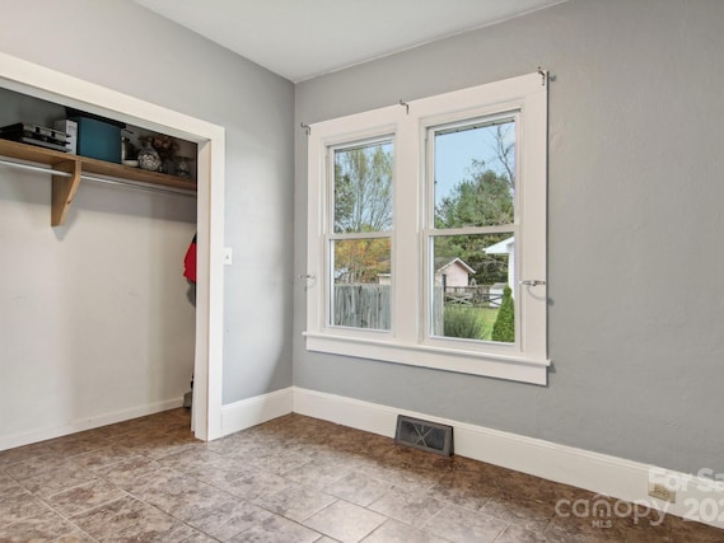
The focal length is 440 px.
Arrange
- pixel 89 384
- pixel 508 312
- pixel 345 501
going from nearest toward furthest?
1. pixel 345 501
2. pixel 508 312
3. pixel 89 384

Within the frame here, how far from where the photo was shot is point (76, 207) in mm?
3177

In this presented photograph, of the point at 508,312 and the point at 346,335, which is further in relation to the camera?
the point at 346,335

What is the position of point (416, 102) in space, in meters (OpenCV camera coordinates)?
(0.37, -1.15, 2.97)

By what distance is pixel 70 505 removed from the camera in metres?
2.14

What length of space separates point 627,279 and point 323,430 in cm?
221

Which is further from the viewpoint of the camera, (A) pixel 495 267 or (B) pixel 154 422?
(B) pixel 154 422

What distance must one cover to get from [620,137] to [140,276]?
3.43 metres

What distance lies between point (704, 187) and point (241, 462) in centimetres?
288

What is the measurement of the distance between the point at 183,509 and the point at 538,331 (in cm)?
205

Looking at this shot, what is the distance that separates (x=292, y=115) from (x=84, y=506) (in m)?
2.94

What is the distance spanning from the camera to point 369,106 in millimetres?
3220

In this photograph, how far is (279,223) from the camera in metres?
3.53

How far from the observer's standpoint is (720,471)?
202cm

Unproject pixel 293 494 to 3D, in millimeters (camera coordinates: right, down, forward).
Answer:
(-353, 1147, 2273)

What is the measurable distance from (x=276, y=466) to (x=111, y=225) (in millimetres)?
2176

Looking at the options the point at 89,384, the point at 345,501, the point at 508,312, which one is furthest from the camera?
the point at 89,384

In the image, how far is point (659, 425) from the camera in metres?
2.16

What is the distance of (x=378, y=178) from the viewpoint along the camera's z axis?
128 inches

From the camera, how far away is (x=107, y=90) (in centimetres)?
246

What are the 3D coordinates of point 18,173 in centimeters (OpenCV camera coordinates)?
(-220, -63, 287)

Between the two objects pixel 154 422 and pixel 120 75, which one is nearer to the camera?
pixel 120 75

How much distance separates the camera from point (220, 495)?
7.39ft
